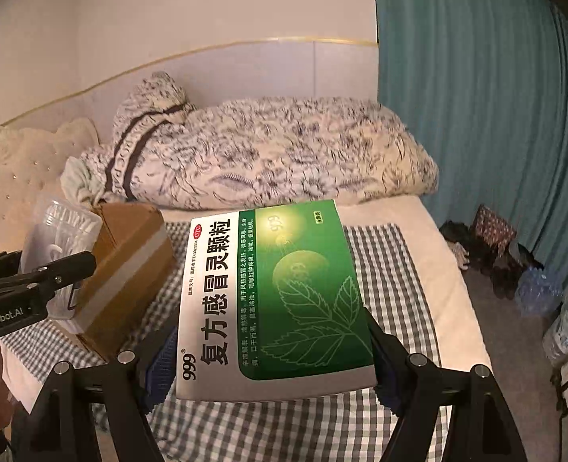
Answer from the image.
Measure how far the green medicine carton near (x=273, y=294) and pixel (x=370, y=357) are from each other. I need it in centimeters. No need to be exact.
4 centimeters or so.
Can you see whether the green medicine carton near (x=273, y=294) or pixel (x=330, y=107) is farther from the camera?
The farther one is pixel (x=330, y=107).
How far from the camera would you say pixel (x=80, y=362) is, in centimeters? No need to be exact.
28 centimeters or so.
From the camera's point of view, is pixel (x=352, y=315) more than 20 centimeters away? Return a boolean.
false
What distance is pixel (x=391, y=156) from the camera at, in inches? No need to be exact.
I'd estimate 27 inches.
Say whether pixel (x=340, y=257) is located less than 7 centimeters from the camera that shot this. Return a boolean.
false
